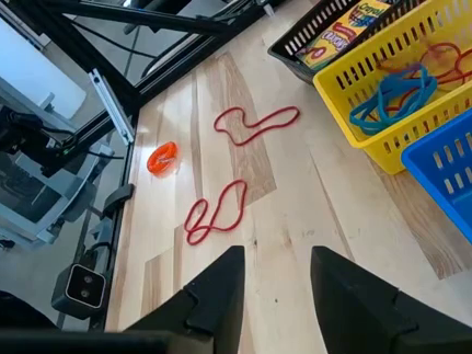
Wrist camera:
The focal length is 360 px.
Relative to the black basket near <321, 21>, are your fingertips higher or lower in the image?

Lower

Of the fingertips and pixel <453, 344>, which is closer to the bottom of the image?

Pixel <453, 344>

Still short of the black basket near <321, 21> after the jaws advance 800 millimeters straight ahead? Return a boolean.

False

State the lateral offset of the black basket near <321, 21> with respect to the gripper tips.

3.0 inches to the right

